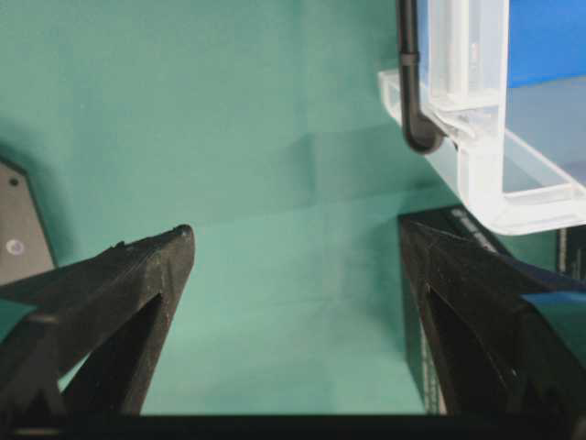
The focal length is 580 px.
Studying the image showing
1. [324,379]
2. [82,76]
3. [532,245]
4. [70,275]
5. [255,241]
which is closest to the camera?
[70,275]

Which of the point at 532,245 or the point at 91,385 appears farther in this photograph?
the point at 532,245

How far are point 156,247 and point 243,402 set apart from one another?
37.7 cm

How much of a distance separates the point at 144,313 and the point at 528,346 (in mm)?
88

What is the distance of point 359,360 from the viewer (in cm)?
47.9

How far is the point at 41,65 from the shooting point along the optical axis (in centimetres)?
35.0

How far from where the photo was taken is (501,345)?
93 millimetres

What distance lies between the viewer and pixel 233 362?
1.526 feet

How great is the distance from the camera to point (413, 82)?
0.920 feet

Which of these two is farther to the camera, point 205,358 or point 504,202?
point 205,358

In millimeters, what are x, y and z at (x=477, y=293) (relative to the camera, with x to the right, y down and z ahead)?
(35, 14, 105)

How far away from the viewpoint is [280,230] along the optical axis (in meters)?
0.417

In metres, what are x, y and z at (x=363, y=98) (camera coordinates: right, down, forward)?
(0.052, -0.077, 0.382)

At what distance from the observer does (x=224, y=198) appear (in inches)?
15.81

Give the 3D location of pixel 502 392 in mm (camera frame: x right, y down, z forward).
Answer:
(35, 29, 94)

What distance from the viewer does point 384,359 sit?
481 millimetres

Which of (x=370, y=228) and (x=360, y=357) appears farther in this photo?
(x=360, y=357)

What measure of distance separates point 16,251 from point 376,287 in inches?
10.18

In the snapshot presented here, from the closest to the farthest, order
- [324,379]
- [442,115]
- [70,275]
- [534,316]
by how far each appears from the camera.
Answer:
[534,316], [70,275], [442,115], [324,379]

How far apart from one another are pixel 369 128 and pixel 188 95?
0.122 meters

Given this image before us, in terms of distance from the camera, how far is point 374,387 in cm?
49.3

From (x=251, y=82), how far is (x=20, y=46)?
139 mm

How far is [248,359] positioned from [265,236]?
111 millimetres
